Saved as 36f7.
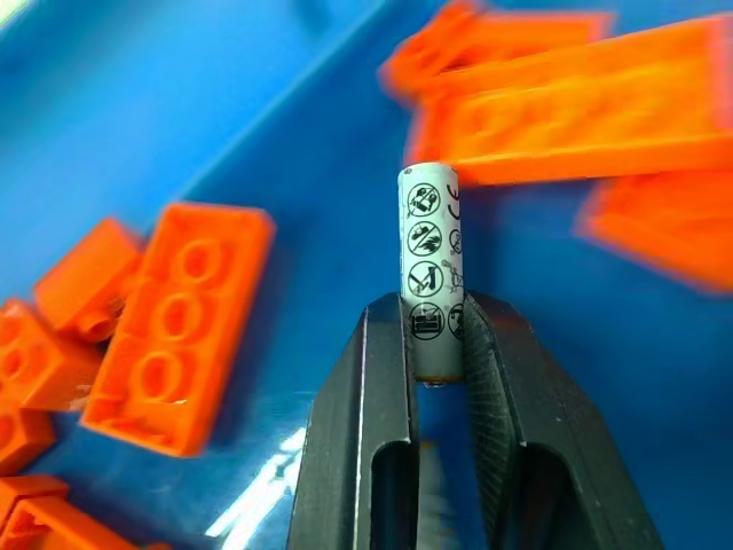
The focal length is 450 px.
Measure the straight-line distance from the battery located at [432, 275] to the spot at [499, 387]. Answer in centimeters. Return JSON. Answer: {"answer_cm": 3}
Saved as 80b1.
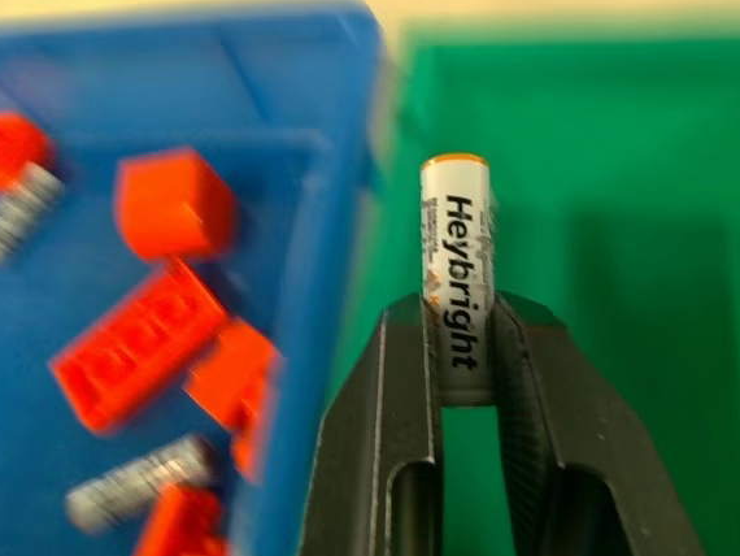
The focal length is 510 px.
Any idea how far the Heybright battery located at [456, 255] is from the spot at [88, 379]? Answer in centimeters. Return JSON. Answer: {"answer_cm": 17}
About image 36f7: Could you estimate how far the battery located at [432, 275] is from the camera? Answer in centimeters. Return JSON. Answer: {"answer_cm": 9}
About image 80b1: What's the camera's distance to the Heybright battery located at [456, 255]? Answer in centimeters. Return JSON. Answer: {"answer_cm": 9}
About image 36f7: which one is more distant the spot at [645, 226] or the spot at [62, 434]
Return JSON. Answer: {"answer": "spot at [62, 434]"}
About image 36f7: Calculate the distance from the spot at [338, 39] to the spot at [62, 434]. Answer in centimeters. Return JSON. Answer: {"answer_cm": 14}
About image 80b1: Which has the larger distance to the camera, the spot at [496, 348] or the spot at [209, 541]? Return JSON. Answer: {"answer": "spot at [209, 541]"}
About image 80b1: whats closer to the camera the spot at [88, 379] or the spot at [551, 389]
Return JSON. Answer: {"answer": "spot at [551, 389]"}
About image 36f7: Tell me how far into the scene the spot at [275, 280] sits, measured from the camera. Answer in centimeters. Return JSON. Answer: {"answer_cm": 12}
